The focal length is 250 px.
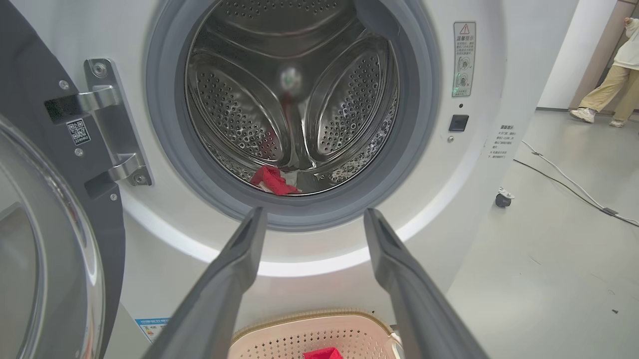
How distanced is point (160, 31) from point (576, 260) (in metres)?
1.118

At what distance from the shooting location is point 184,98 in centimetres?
26.6

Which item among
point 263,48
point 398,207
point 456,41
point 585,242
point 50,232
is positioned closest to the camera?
point 50,232

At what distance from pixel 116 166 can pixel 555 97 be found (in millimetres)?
3332

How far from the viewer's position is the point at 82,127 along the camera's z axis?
19.8cm

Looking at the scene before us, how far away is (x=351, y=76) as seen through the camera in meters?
0.524

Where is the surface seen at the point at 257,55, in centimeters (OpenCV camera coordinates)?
(-13.1, -25.7, 53.3)

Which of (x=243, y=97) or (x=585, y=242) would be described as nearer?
(x=243, y=97)

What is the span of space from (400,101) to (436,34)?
8.0cm

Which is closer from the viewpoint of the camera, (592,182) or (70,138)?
(70,138)

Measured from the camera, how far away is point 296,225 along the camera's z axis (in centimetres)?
33.7

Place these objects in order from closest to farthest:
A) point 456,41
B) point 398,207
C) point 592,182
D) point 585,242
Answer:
point 456,41
point 398,207
point 585,242
point 592,182

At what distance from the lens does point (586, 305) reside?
0.568 m

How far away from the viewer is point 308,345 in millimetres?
400

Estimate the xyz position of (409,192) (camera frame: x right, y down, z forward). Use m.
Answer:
(0.125, 0.026, 0.335)

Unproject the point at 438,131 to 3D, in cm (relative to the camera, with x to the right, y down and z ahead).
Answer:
(14.6, -5.1, 29.7)

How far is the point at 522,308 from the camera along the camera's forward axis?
560mm

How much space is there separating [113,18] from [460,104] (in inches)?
13.98

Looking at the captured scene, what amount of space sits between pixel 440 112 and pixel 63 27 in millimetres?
372

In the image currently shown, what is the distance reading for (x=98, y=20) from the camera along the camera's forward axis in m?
0.201

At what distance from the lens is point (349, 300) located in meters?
0.407

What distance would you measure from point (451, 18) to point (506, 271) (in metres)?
0.715

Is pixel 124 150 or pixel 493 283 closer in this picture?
pixel 124 150
